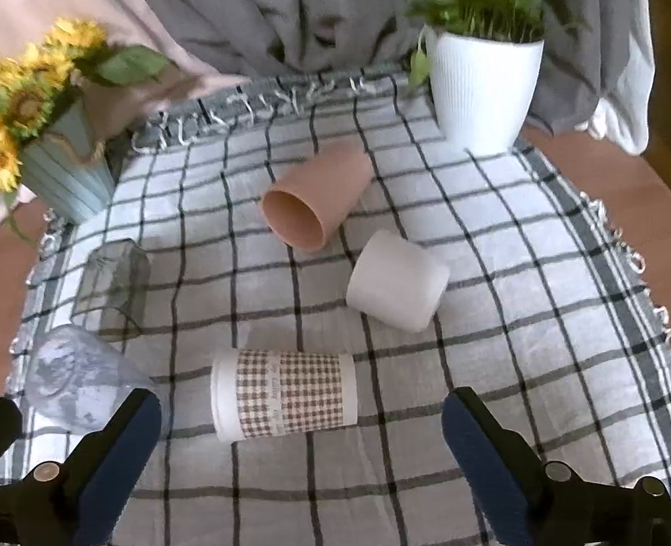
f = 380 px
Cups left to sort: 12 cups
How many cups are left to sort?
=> 12 cups
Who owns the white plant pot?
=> The photo can't tell
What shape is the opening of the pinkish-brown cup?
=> Round
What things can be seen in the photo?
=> Several cups and clear containers lie on a checked cloth, with yellow flowers in a planter, a green plant in a white pot, and dark gripper fingers.
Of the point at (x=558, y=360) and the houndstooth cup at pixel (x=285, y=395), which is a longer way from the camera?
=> point at (x=558, y=360)
